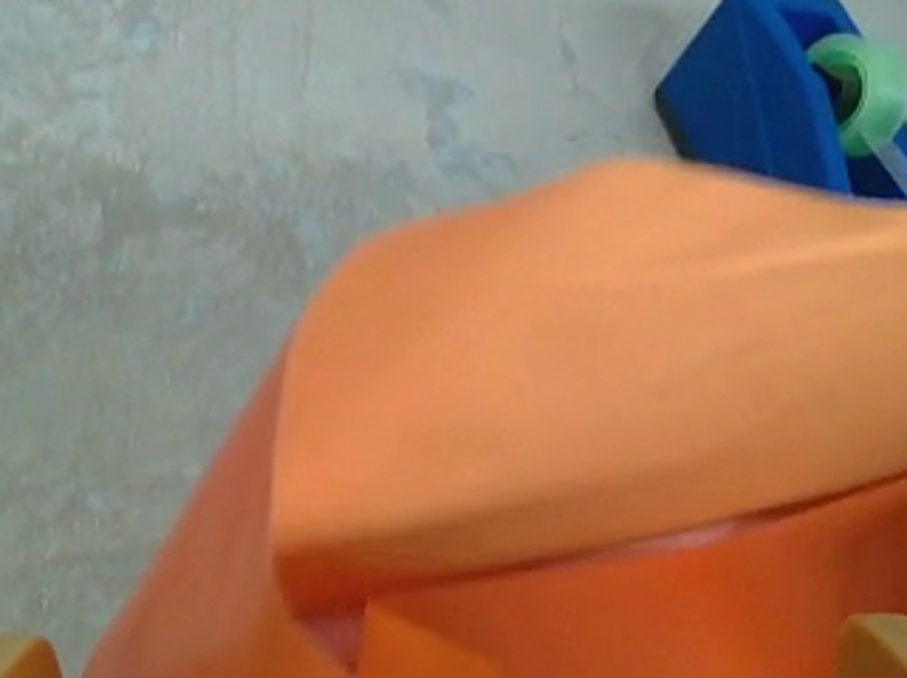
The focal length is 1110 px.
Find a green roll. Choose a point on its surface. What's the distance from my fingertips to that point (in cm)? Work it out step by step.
Where the fingertips would meet: pixel (439, 671), depth: about 9.4 cm
Green roll: pixel (871, 77), depth: about 41.7 cm
Ahead = object depth - fingertip depth = 41.7 - 9.4 = 32.3 cm
Right of the fingertips: about 16.7 cm
Down from the fingertips: about -10.7 cm
Distance = sqrt(ahead^2 + right^2 + down^2) = sqrt(32.3^2 + 16.7^2 + (-10.7)^2) = 37.9 cm
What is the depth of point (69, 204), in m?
0.333
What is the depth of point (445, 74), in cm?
44.2
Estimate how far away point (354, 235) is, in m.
0.371
